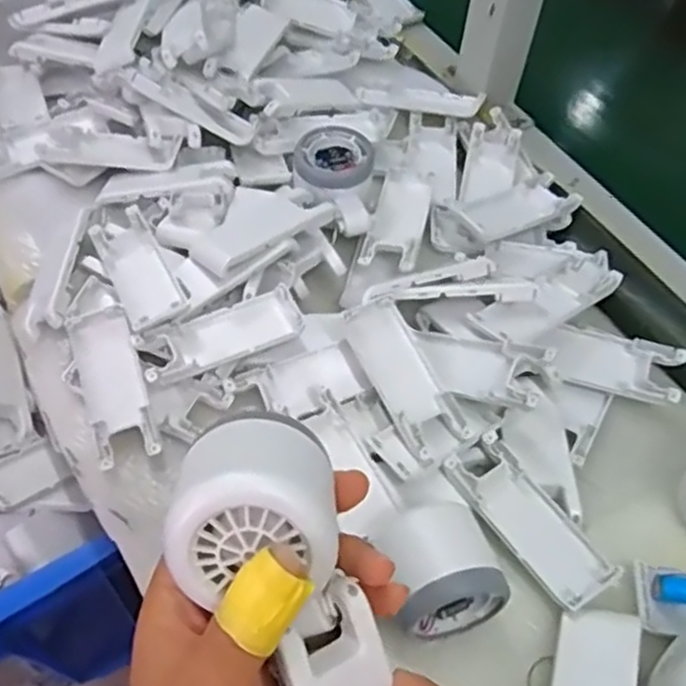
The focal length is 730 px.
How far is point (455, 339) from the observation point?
47.1 cm

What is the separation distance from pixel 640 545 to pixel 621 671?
0.299 ft

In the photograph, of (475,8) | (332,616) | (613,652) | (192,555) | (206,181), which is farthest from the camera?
(475,8)

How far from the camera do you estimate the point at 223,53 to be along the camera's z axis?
600 millimetres

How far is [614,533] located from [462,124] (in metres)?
0.35

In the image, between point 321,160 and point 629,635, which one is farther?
point 321,160

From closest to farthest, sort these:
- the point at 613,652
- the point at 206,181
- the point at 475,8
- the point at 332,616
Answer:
the point at 332,616
the point at 613,652
the point at 206,181
the point at 475,8

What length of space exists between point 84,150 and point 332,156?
0.19 meters

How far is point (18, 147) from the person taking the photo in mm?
565

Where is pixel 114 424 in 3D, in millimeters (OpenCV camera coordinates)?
(-139, 50, 432)

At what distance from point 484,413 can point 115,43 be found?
42.1cm

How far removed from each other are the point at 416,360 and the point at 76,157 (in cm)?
30.1

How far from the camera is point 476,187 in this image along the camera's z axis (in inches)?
22.68

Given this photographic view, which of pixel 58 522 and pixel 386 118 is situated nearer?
pixel 58 522

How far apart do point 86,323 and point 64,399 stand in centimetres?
5.1

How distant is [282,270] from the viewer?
497 millimetres

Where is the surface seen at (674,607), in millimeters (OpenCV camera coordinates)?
(178, 143, 396)

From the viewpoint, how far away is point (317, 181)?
20.87 inches

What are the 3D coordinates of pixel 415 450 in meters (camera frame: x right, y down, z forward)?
(0.042, 0.063, 0.428)

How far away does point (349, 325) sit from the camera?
471 millimetres

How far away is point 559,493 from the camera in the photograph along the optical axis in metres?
0.43

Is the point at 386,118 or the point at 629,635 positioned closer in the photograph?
the point at 629,635

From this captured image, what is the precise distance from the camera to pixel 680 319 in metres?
0.52
